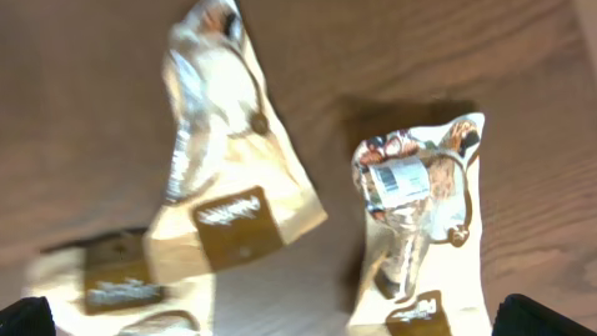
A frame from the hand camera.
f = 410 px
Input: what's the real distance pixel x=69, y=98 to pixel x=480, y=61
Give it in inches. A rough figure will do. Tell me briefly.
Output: The distance separating pixel x=69, y=98 and pixel x=480, y=61 is roughly 15 inches.
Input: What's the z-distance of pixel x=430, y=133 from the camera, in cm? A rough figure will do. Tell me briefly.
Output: From the lens, pixel x=430, y=133 is about 37 centimeters away.
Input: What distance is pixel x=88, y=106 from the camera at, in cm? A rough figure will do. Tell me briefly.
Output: Along the camera's viewing axis, pixel x=88, y=106 is 36 centimeters out.
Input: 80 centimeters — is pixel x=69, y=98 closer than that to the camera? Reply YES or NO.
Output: YES
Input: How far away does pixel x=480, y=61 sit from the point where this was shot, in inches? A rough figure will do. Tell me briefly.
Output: From the viewpoint of this photo, pixel x=480, y=61 is 16 inches away.
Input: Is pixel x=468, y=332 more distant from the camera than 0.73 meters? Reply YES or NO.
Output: NO
